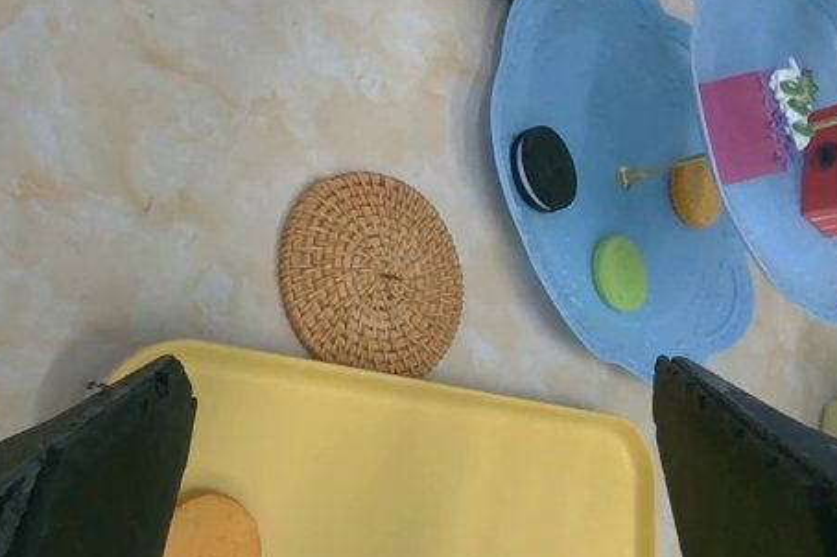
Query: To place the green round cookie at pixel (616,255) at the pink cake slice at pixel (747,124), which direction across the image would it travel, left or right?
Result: right
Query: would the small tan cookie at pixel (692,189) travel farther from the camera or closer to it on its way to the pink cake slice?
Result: closer
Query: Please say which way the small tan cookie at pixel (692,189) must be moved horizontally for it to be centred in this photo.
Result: left
